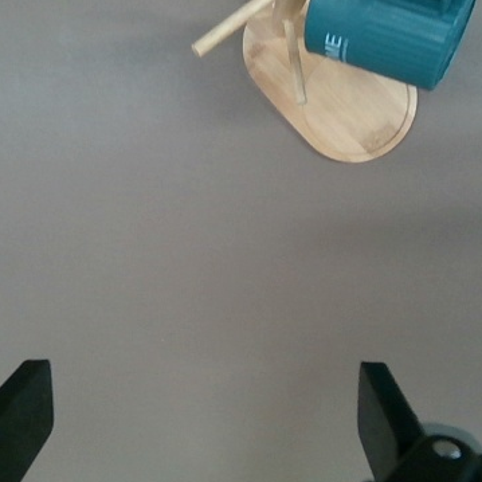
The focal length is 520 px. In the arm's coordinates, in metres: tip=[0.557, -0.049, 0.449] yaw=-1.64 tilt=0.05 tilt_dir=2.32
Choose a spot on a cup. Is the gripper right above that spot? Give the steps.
Cup: pixel (388, 15)
Spot straight below the gripper: (242, 201)
Offset right in the picture ≈ 0.104 m
Offset up in the picture ≈ 0.155 m
Picture right, in the arm's axes = (cos(yaw), sin(yaw)) = (cos(-1.64), sin(-1.64)) = (-0.069, -0.998)
Picture up, in the arm's axes = (-sin(yaw), cos(yaw)) = (0.998, -0.069)
Move = offset right × picture right + offset up × picture up = 0.104 × (-0.069, -0.998) + 0.155 × (0.998, -0.069) = (0.148, -0.114) m
New position = tip + move = (0.557, -0.049) + (0.148, -0.114) = (0.705, -0.163) m
Distance to move = √(0.148² + (-0.114)²) = 0.187 m
Lined up (within 0.02 m)? 0.187 ≥ 0.02, so no
